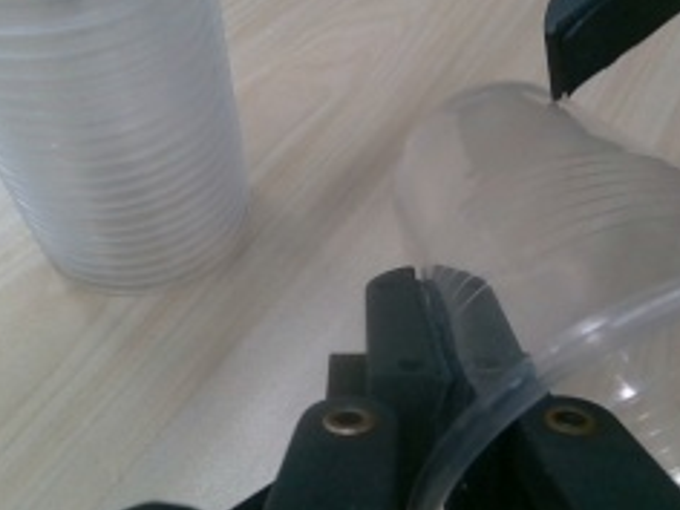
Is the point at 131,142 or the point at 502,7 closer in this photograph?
the point at 131,142

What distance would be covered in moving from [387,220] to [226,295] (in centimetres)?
6.2

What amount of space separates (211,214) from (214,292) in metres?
0.025

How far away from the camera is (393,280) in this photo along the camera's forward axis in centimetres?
11.5

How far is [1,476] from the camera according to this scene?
0.163 m

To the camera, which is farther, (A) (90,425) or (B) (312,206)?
(B) (312,206)

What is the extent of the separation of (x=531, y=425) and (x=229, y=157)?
14.0 cm

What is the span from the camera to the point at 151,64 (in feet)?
0.481

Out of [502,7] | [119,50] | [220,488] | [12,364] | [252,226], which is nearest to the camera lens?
[119,50]

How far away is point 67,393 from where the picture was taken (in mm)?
178

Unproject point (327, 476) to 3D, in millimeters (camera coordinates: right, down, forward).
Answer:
(-1, 23, 63)

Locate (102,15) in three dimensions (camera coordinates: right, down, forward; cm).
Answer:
(-4.9, -5.0, 13.3)

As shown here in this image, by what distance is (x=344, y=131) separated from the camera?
246 millimetres

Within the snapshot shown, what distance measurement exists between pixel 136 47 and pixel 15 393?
0.104 metres

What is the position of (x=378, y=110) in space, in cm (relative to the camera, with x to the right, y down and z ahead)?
(1.6, -5.8, 25.4)

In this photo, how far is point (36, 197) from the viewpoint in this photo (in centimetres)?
17.1

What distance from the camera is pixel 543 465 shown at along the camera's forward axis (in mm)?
64

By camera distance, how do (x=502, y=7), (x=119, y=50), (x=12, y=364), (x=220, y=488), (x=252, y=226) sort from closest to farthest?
(x=119, y=50) → (x=220, y=488) → (x=12, y=364) → (x=252, y=226) → (x=502, y=7)

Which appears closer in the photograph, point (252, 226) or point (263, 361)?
point (263, 361)

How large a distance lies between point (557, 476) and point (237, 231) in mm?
161

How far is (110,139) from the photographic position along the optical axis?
0.507 ft

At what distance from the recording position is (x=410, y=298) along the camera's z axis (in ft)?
0.338

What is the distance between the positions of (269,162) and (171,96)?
0.263 ft
